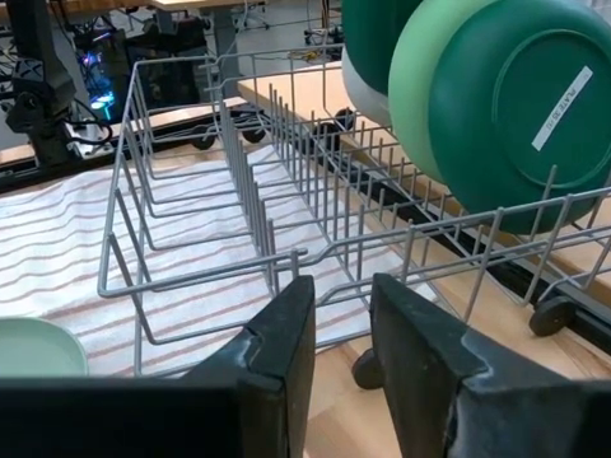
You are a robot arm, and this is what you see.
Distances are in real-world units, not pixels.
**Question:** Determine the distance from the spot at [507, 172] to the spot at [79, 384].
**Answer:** 0.413 m or so.

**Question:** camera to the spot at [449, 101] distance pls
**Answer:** The spot at [449, 101] sits about 0.380 m away.

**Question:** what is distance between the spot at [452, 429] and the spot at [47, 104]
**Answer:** Best guess: 0.715 m.

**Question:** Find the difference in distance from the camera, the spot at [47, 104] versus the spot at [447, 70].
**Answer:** My estimate is 0.231 m.

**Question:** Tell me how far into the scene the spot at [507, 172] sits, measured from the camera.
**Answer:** Around 0.386 m.

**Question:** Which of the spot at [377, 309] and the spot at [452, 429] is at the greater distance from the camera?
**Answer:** Farther: the spot at [377, 309]

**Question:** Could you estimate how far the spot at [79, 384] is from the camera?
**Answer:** Roughly 0.036 m.

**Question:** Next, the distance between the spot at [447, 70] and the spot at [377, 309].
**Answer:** roughly 0.343 m

